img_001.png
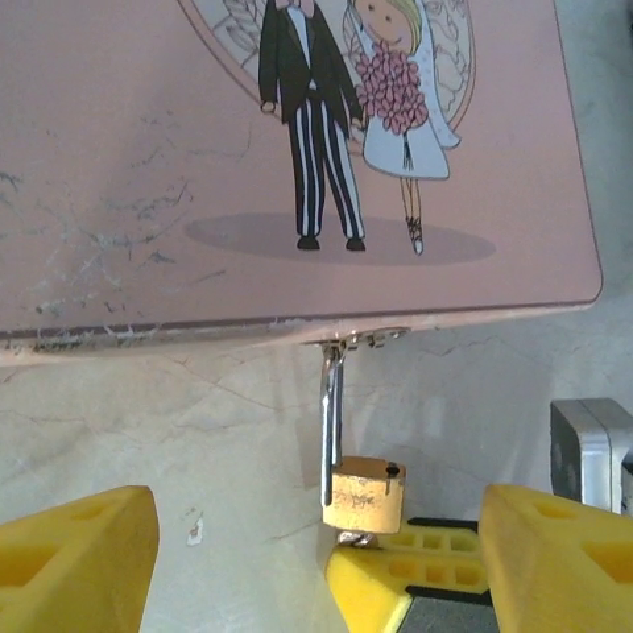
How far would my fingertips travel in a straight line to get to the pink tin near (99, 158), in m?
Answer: about 0.076 metres
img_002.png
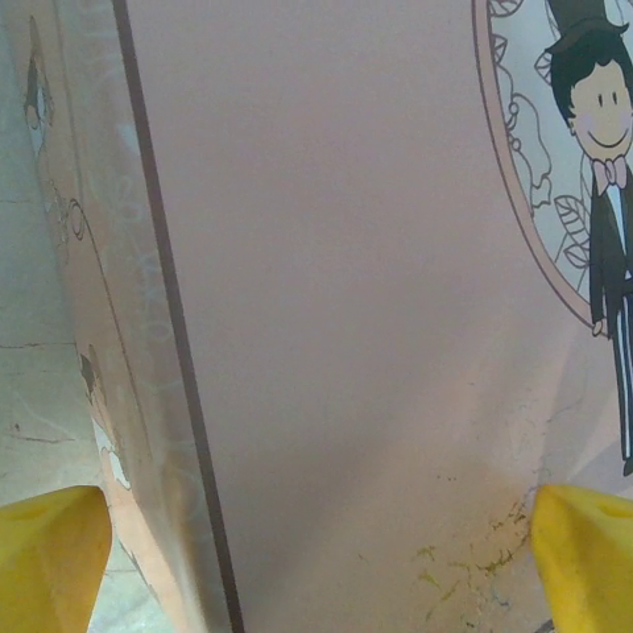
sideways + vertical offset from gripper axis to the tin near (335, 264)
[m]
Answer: right 0.002 metres; up 0.047 metres
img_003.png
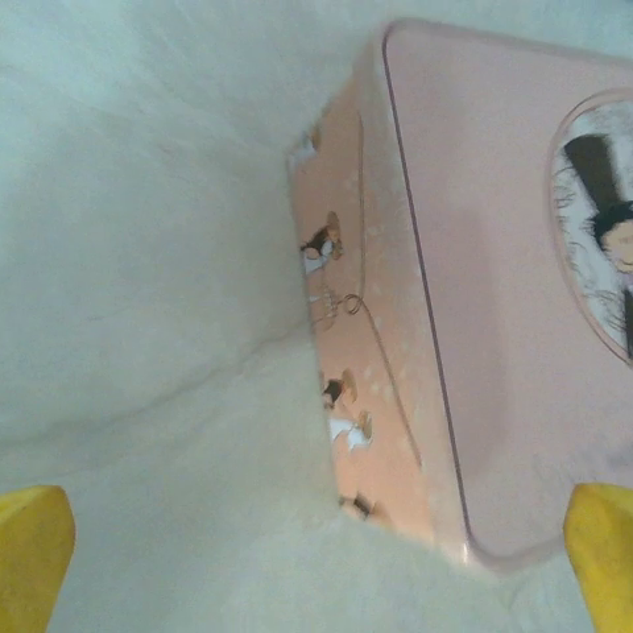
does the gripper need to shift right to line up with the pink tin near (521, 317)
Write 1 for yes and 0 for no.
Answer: 1
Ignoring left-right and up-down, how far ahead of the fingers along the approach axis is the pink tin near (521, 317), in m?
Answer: about 0.080 metres
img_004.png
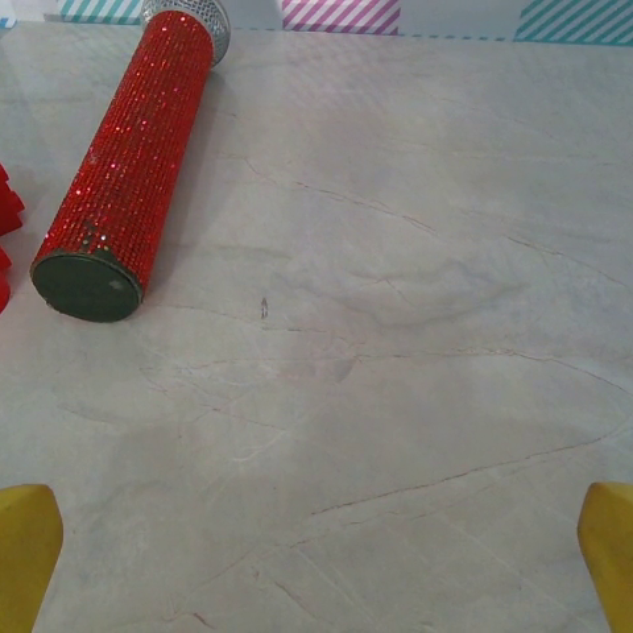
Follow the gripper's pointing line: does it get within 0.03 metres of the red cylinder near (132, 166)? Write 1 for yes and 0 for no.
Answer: 0
